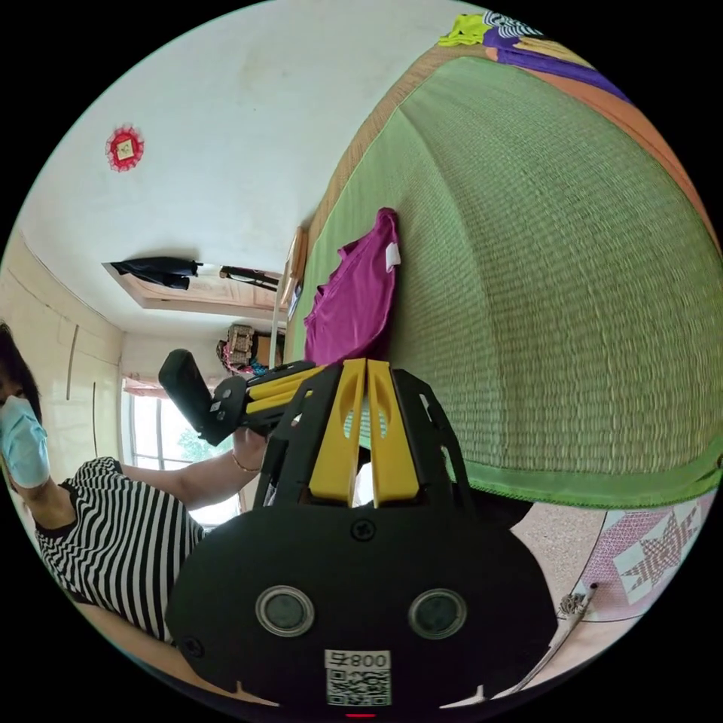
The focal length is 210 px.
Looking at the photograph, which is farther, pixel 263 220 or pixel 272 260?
pixel 272 260

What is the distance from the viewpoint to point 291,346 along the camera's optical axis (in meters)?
1.216

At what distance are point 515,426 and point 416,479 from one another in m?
0.140

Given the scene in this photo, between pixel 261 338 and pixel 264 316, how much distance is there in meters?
0.405

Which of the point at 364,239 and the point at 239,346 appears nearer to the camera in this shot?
the point at 364,239

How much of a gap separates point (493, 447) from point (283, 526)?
184mm

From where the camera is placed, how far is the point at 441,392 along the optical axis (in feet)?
0.752

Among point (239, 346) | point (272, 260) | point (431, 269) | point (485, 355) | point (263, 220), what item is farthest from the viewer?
point (239, 346)

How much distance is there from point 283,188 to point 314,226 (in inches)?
10.89

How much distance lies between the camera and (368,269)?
367 mm

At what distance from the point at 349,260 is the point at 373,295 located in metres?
0.152

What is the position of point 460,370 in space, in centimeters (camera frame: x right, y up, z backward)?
(10.9, -0.1, -20.8)

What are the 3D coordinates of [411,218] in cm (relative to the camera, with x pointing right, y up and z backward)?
(8.9, 24.8, -29.0)

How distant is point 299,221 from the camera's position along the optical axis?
3.578 feet

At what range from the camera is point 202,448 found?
119.17 inches

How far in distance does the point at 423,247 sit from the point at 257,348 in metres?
2.973

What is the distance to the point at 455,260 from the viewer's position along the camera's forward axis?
0.218 meters

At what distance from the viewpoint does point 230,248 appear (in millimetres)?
1234

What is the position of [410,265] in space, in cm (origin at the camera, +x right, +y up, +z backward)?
(8.1, 15.9, -29.5)

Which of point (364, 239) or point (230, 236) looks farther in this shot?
point (230, 236)

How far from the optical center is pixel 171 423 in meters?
2.772

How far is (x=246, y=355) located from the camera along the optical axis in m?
2.642

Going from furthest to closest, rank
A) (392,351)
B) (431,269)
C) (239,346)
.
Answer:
(239,346), (392,351), (431,269)
